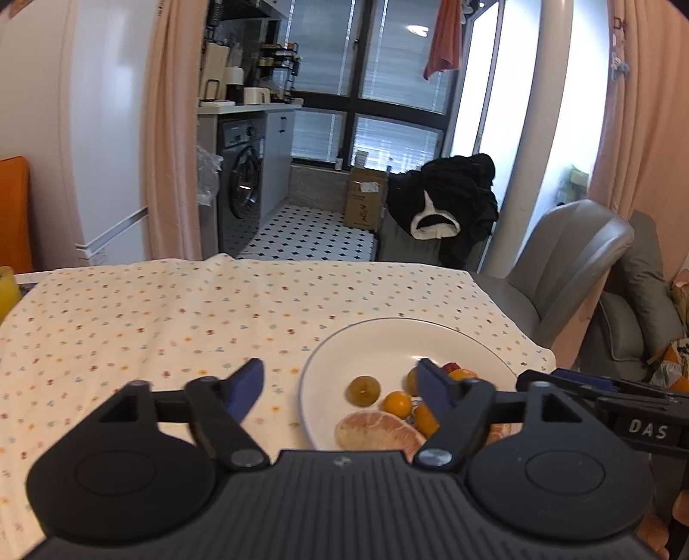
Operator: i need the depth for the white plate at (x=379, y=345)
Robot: Looks like 305 mm.
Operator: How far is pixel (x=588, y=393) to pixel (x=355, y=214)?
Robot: 2399 mm
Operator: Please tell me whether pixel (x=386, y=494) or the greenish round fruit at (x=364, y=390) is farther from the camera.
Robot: The greenish round fruit at (x=364, y=390), by depth.
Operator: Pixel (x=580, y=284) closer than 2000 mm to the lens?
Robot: Yes
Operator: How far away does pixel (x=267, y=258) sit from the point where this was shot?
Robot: The depth is 1931 mm.
